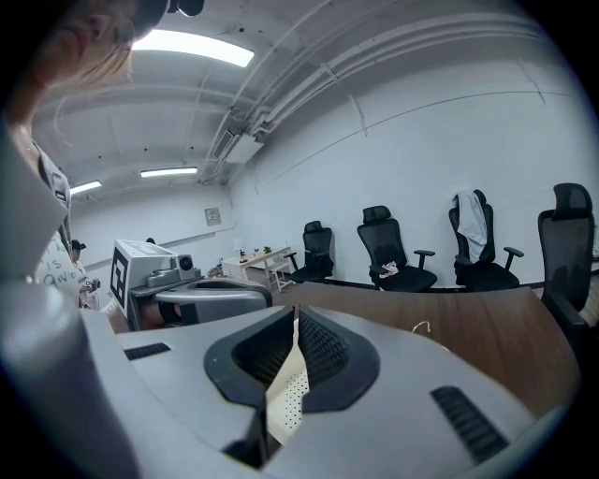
Do you think pixel (226, 203) or pixel (304, 152) is closer to the camera?
=> pixel (304, 152)
Checking: how far is pixel (330, 137) from my camera right now?
=> roughly 1.79 m
I need to know which is nearer the camera, pixel (236, 169) or pixel (288, 188).
=> pixel (288, 188)
Report the depth value at pixel (326, 240).
=> roughly 2.08 m
